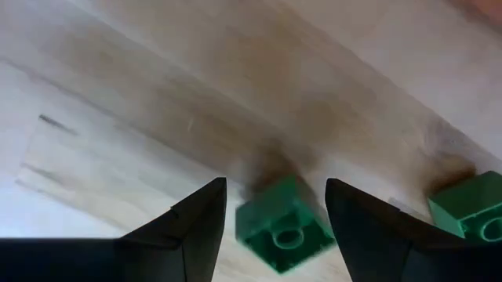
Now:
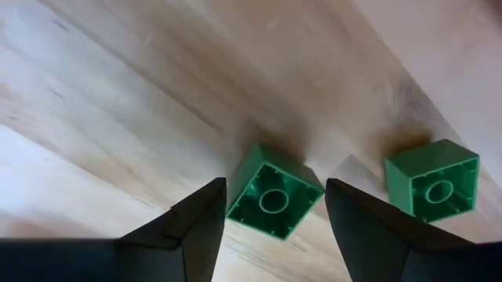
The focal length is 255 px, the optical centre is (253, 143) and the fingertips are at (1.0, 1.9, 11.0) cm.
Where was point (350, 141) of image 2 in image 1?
[387, 184]
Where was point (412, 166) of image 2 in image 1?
[458, 206]
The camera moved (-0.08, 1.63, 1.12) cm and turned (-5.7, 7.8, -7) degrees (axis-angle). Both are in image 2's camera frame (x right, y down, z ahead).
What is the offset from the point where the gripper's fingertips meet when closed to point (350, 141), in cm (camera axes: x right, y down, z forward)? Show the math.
Same point in image 1: (387, 184)
Lens distortion: small
With the camera's turn undone = (387, 184) rotated by (5.7, -7.8, 7) degrees = (340, 170)
Parallax in y = 170 - 141 = 29 px
Pixels from centre = 170 - 143 = 27 px
Depth = (focal length * move down - pixels from centre * move ahead) / parallax = (255 * 1.63 - 27 * 1.12) / 29 = (415.65 - 30.24) / 29 = 385.41 / 29 = 13.3 cm
Right of the camera = (x - centre x) * depth / focal length = (350 - 253) * 13.3 / 255 = 5.1 cm
Down from the camera = (y - centre y) * depth / focal length = (141 - 143) * 13.3 / 255 = -0.1 cm
Offset = (right, down, depth) - fingertips = (5.1, -0.1, 13.3) - (1.0, 1.9, 11.0) = (4.1, -2.0, 2.3) cm
Between the fingers? no
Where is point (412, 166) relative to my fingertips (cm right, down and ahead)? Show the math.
Same point in image 1: (458, 206)
Lens distortion: small
With the camera's turn undone = (458, 206) rotated by (5.7, -7.8, 7) degrees = (396, 195)
Parallax in y = 195 - 166 = 29 px
Pixels from centre = 195 - 143 = 52 px
Depth = (focal length * move down - pixels from centre * move ahead) / parallax = (255 * 1.63 - 52 * 1.12) / 29 = (415.65 - 58.24) / 29 = 357.41 / 29 = 12.3 cm
Right of the camera = (x - centre x) * depth / focal length = (412 - 253) * 12.3 / 255 = 7.7 cm
Down from the camera = (y - centre y) * depth / focal length = (166 - 143) * 12.3 / 255 = 1.1 cm
Offset = (right, down, depth) - fingertips = (7.7, 1.1, 12.3) - (1.0, 1.9, 11.0) = (6.7, -0.8, 1.3) cm
Between the fingers? no
